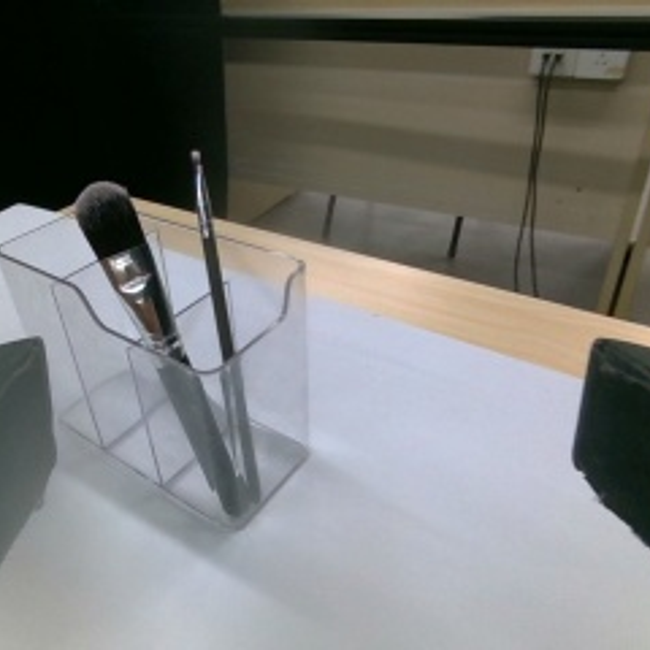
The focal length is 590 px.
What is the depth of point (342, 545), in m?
0.234
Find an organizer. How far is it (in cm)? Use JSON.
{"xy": [201, 423], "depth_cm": 21.4}
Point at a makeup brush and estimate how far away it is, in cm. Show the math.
Position in the image: (104, 209)
Opposite edges: (91, 184), (237, 478)
Size in pixels = √((237 - 91)² + (478 - 184)²) = 328 px
Real size ≈ 12.2 cm
Distance from the camera = focal length × real size / size in pixels = 590 × 12.2 / 328 = 21.9 cm
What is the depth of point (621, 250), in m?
1.293
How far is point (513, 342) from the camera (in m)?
0.370
